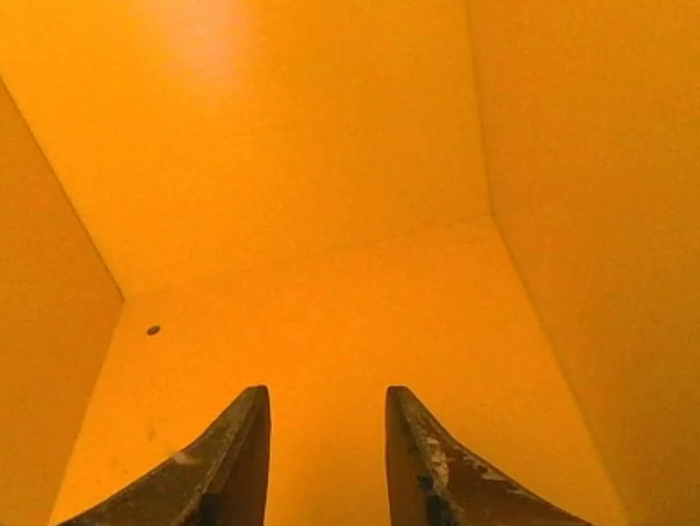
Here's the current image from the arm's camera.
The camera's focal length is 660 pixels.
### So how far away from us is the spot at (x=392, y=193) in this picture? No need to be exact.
26 cm.

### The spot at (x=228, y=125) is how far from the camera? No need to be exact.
24 cm.

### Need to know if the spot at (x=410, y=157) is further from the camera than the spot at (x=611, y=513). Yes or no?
Yes.

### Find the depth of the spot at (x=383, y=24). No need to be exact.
21 cm.

